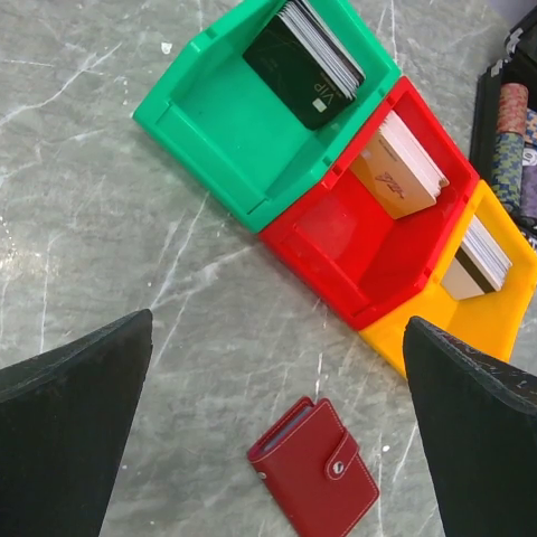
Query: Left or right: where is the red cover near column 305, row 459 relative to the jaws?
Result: Right
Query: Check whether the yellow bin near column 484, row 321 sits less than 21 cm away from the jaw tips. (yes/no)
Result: No
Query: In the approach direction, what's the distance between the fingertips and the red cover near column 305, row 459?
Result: About 2.4 cm
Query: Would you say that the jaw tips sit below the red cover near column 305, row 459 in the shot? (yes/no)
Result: No
